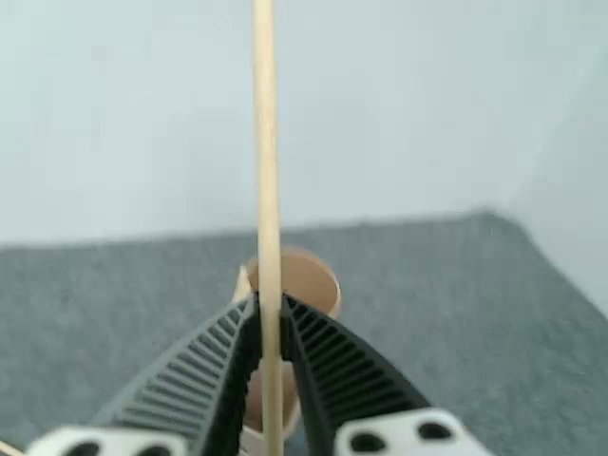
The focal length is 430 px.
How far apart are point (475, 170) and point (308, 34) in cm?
37.5

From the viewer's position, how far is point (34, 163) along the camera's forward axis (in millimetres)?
488

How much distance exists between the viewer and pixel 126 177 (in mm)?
530

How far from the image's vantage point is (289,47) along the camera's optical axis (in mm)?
461

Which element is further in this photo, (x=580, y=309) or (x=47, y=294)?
(x=580, y=309)

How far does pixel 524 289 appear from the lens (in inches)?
25.21

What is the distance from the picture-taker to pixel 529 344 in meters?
0.57

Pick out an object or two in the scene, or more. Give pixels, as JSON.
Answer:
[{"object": "cups", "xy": [313, 283]}]

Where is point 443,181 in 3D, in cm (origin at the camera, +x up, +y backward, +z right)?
(6.5, -68.8, 23.8)

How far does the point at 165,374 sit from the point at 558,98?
687 millimetres

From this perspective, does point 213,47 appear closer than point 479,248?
Yes

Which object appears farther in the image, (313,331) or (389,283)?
(389,283)

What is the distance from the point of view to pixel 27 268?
439 mm

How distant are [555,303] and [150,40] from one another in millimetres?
644

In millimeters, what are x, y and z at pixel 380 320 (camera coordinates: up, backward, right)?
(-117, -517, 104)

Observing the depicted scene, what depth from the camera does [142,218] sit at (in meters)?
0.57

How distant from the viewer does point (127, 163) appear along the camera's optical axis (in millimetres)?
518

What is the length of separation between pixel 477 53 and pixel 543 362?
399mm
